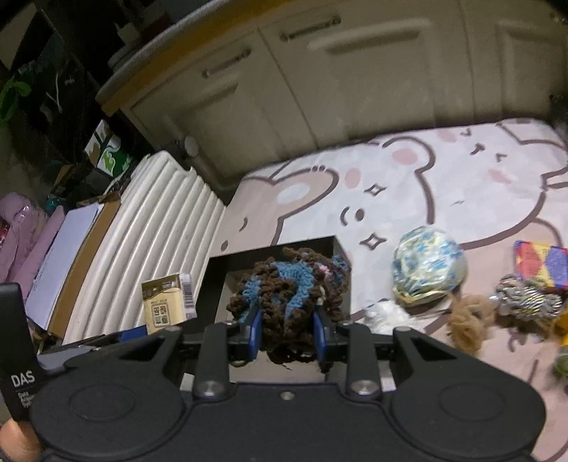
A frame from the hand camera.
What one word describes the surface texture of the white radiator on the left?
Ridged
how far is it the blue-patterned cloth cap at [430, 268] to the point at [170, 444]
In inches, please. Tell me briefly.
About 11.5 inches apart.
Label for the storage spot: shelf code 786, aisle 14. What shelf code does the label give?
The label gives shelf code 786.
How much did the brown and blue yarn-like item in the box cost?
I can't tell its price from the photo.
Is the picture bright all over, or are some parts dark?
The patterned surface is brightly lit, while the upper left corner is quite dark.
